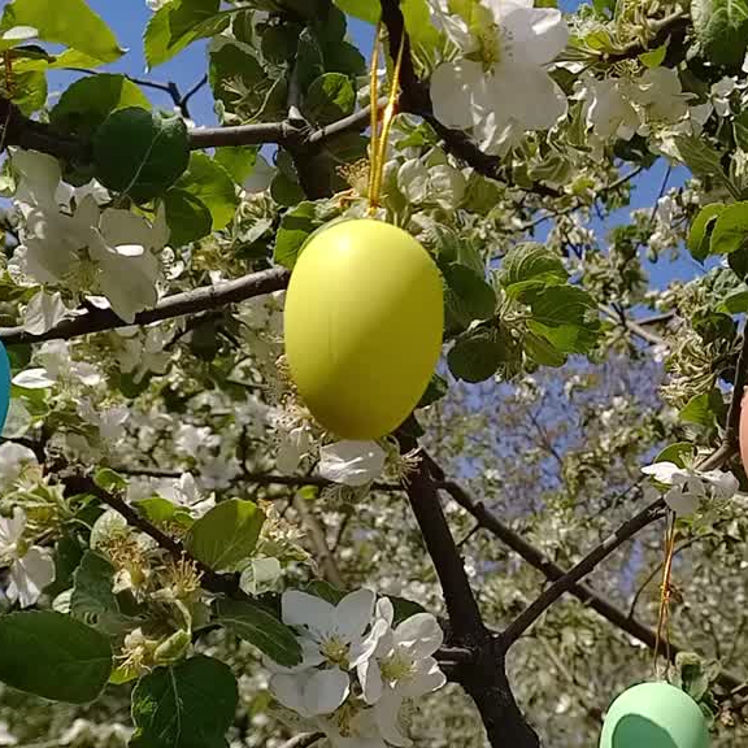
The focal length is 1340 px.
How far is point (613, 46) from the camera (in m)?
0.50
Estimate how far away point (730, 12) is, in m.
0.45
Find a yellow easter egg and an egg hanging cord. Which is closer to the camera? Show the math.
Yellow easter egg: pixel (364, 326), depth ≈ 35.2 cm
Egg hanging cord: pixel (382, 117), depth ≈ 41.7 cm
Depths: 35.2 < 41.7
Closer: yellow easter egg
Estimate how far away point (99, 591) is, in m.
0.45
